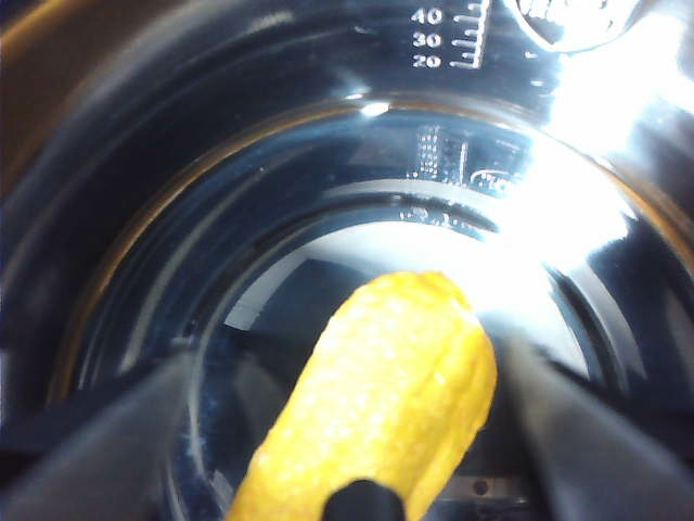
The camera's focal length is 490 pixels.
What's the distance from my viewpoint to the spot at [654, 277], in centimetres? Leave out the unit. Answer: 12.5
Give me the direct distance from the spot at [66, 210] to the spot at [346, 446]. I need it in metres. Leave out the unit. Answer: 0.089
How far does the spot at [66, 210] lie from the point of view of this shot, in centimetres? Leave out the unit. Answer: 12.1
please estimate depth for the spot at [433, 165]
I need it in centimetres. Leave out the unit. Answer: 14.9
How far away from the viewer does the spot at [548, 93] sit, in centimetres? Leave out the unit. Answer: 11.7
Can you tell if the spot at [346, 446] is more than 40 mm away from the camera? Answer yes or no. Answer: Yes
